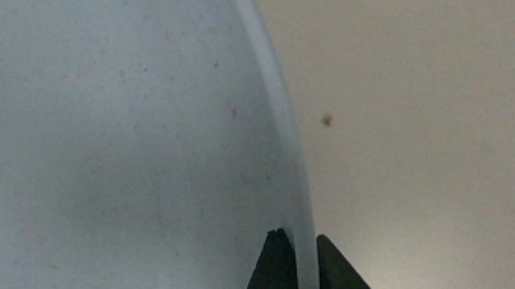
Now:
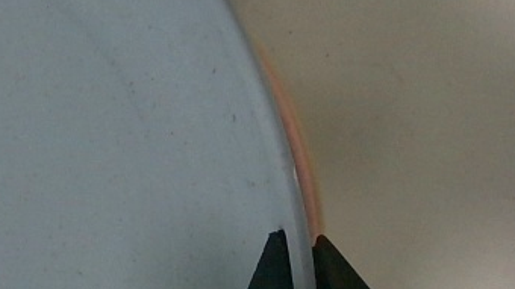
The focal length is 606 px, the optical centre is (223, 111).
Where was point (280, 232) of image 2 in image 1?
on the gripper
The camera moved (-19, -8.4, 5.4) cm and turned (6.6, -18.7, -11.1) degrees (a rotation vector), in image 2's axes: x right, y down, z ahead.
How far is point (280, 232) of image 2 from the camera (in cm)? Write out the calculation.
Match in image 1: it moves with the camera, so can't triangulate
Depth: about 9.5 cm
